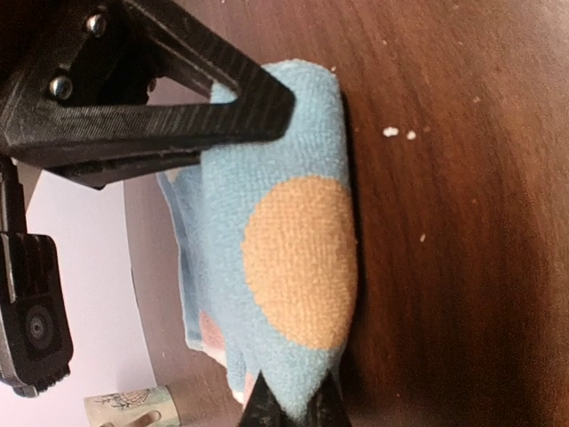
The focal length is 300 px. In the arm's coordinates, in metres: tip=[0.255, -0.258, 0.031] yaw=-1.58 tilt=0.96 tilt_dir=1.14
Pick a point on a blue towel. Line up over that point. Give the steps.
Blue towel: pixel (263, 218)
Spot straight below the gripper: (335, 360)
Error right in the image ~ 0.009 m (as if seen from straight overhead; perspective puts the point's pixel left of the landing spot)
Error up in the image ~ 0.056 m
Image right, in the arm's axes = (cos(yaw), sin(yaw)) = (cos(-1.58), sin(-1.58)) = (-0.009, -1.000)
Image up, in the arm's axes = (-sin(yaw), cos(yaw)) = (1.000, -0.009)
Move = error right * image right + error up * image up = 0.009 * (-0.009, -1.000) + 0.056 * (1.000, -0.009) = (0.056, -0.010) m
Target = tip + move = (0.255, -0.258) + (0.056, -0.010) = (0.311, -0.268) m
Length of the move = sqrt(0.056**2 + (-0.010)**2) = 0.057 m
Lined up before moving (within 0.02 m)? 0.057 >= 0.02, so no
